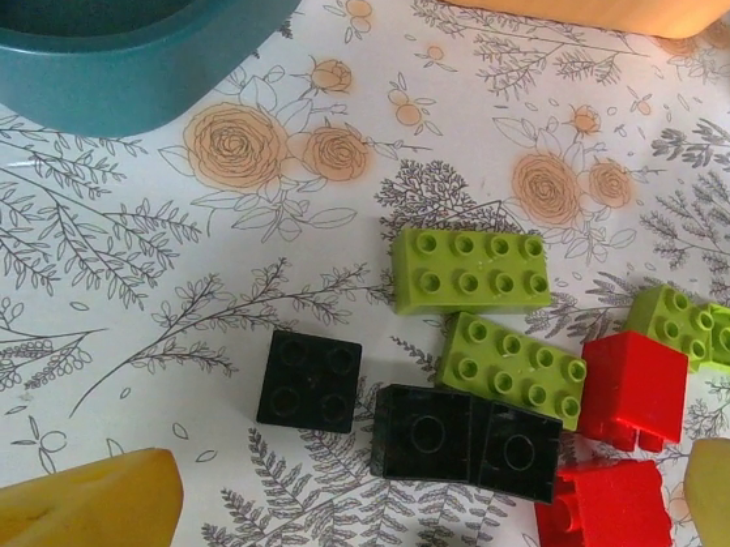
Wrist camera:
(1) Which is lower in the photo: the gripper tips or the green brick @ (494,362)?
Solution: the gripper tips
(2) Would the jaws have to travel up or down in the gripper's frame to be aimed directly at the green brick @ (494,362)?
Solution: down
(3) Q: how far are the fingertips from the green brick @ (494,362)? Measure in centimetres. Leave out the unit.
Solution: 11.7
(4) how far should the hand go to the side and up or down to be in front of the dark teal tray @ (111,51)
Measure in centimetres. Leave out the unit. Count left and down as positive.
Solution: (+8.4, -6.9)
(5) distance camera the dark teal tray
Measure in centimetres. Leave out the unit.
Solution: 13.2
